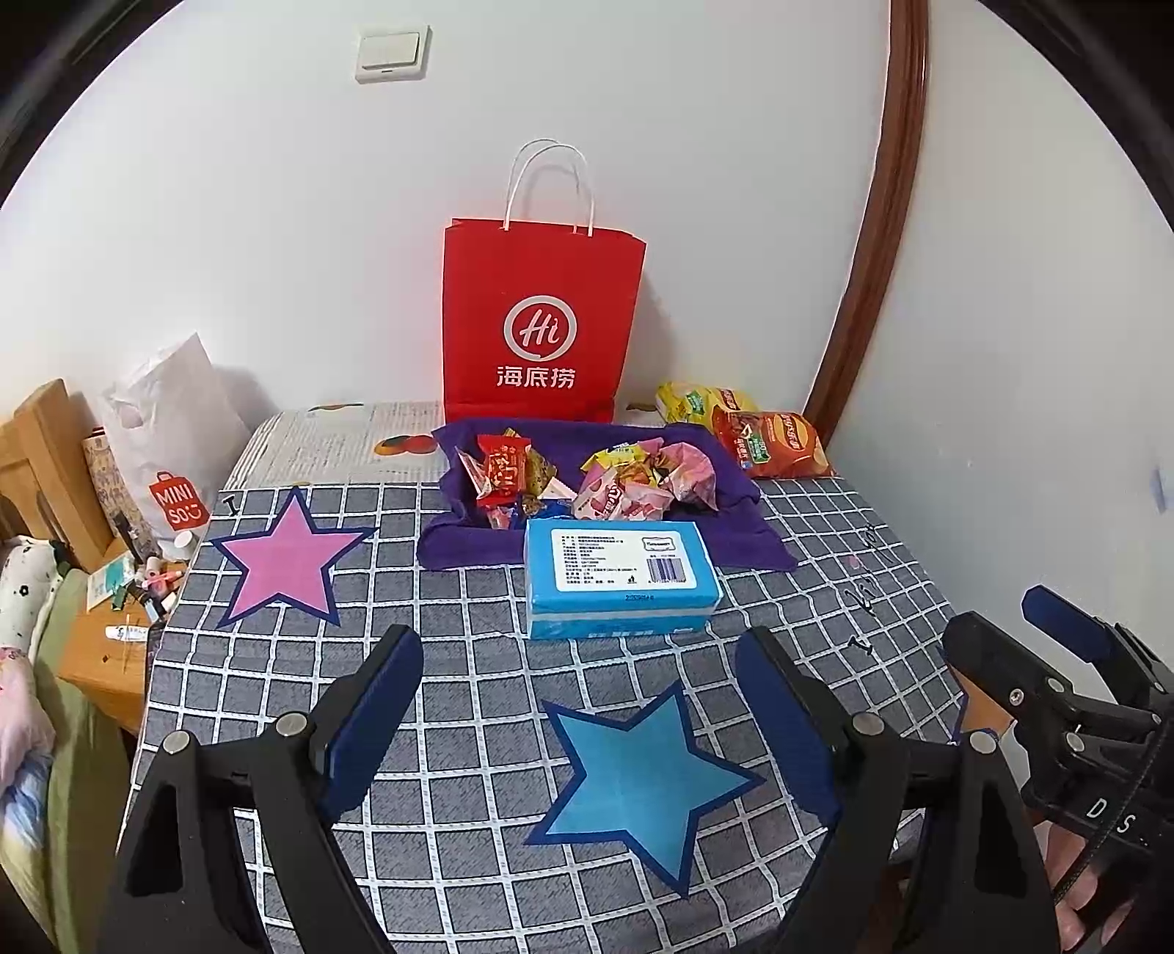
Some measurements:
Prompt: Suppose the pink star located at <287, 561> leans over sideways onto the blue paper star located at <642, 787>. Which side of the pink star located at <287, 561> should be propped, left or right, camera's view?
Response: right

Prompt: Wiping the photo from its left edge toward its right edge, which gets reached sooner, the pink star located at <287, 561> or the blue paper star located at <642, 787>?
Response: the pink star

